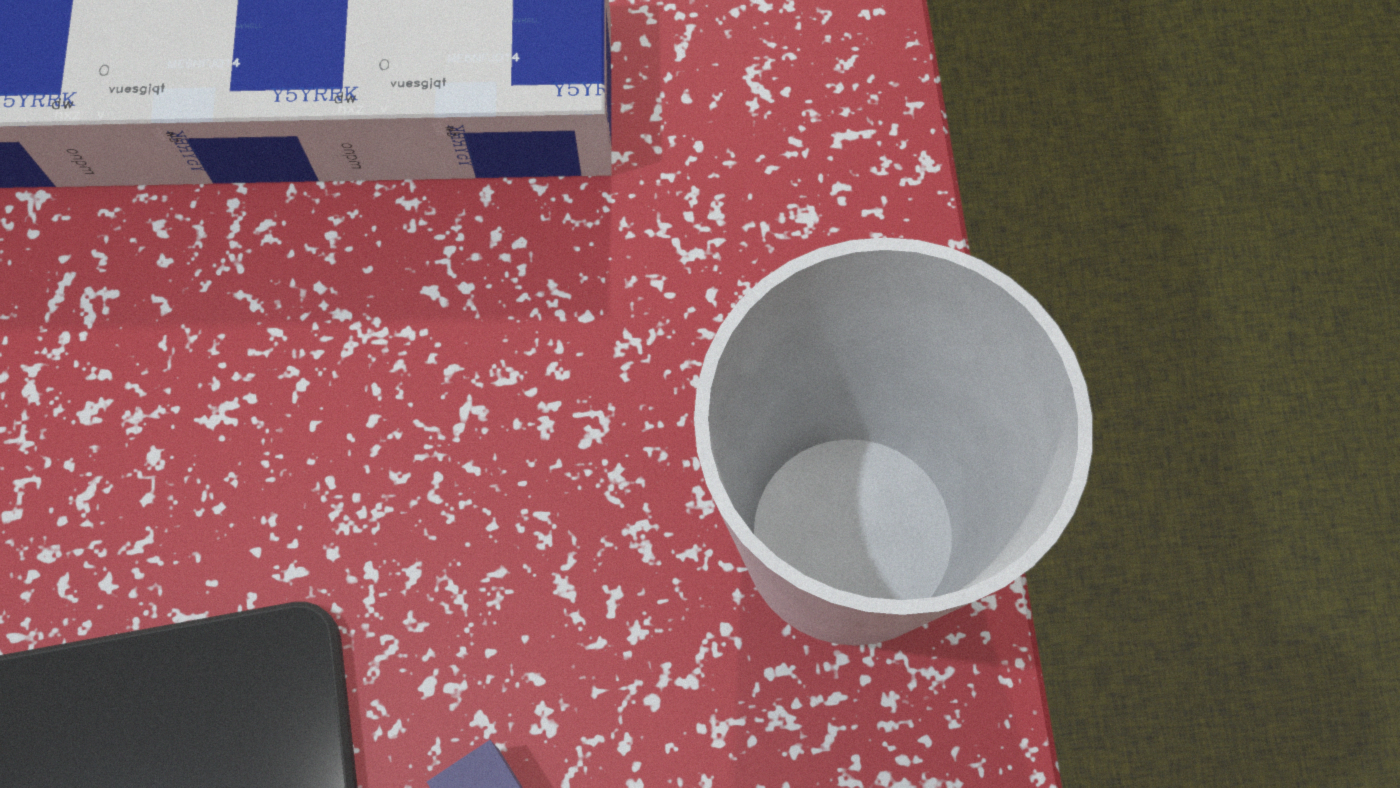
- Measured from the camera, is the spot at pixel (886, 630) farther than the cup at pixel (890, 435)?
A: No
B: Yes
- A
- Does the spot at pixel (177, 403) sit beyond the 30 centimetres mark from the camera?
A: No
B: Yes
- B
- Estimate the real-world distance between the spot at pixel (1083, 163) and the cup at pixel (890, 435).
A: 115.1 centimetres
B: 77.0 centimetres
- A
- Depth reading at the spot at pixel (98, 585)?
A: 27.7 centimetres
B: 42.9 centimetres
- B
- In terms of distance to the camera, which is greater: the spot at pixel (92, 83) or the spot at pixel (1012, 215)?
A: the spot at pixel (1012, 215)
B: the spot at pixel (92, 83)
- A
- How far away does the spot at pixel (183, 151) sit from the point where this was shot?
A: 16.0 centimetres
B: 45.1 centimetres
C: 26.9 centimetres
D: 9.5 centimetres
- B
